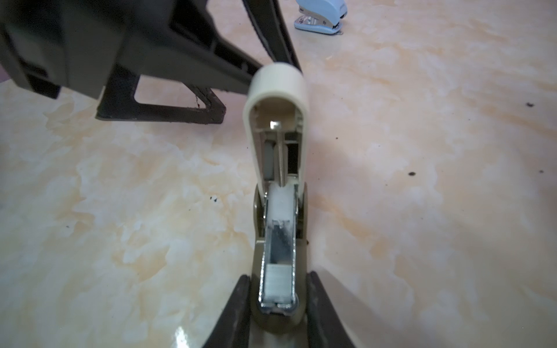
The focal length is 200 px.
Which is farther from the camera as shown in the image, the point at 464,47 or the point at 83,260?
the point at 464,47

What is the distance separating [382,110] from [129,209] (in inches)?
7.84

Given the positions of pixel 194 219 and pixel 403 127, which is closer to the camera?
pixel 194 219

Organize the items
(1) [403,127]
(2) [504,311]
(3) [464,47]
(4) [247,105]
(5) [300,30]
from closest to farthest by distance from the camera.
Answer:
(4) [247,105], (2) [504,311], (1) [403,127], (3) [464,47], (5) [300,30]

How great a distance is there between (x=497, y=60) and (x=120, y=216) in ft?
1.083

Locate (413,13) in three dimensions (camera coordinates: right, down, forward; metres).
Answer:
(0.165, -0.182, 0.235)

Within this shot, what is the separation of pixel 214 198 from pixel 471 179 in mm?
162

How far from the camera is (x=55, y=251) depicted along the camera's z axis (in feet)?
0.398

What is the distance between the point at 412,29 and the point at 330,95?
0.142 m

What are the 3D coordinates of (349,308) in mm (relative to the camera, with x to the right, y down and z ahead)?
(34, 60, 92)

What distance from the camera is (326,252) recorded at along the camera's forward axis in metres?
0.106

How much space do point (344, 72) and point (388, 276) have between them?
16.7 cm

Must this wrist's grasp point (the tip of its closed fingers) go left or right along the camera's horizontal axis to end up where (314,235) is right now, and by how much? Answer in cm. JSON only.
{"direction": "right", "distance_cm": 2.2}

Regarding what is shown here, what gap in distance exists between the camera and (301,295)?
0.274 feet

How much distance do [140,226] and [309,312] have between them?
0.368ft

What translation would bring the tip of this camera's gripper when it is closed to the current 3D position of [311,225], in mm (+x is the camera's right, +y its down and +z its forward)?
(21, -22, 20)

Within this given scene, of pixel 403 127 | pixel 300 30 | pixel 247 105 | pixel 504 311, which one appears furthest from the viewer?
pixel 300 30

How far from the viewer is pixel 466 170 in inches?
4.84

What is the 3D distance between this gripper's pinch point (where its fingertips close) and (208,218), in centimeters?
5.6

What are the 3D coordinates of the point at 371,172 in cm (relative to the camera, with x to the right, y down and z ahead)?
(6.2, -0.1, 12.9)

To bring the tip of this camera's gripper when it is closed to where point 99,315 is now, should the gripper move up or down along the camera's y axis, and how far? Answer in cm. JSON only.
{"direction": "down", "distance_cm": 1.8}

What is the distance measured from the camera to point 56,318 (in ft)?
0.335

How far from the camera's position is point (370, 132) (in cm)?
14.6

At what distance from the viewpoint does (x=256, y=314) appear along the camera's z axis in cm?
8.2

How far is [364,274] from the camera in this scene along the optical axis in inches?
3.90

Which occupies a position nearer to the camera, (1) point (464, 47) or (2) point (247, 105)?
(2) point (247, 105)

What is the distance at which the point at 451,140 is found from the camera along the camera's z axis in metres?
0.136
